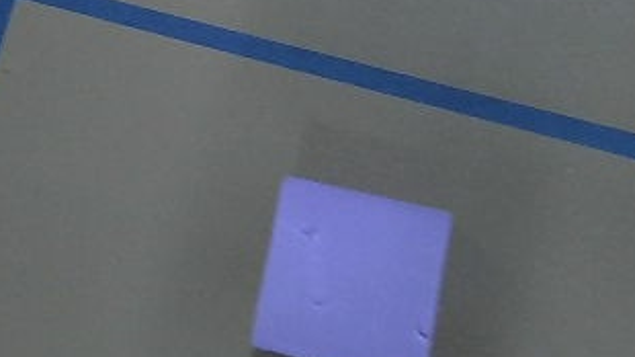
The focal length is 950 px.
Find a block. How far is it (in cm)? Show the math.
Location: (357, 259)
Opposite edges: (266, 263), (436, 300)
Apparent size = sqrt((436 - 266)^2 + (300 - 263)^2) = 174 px
Actual size: about 6.1 cm
Depth = focal length * actual size / apparent size = 950 * 6.1 / 174 = 33.3 cm
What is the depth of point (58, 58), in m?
0.426
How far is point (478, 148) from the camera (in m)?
0.392
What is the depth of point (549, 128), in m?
0.388
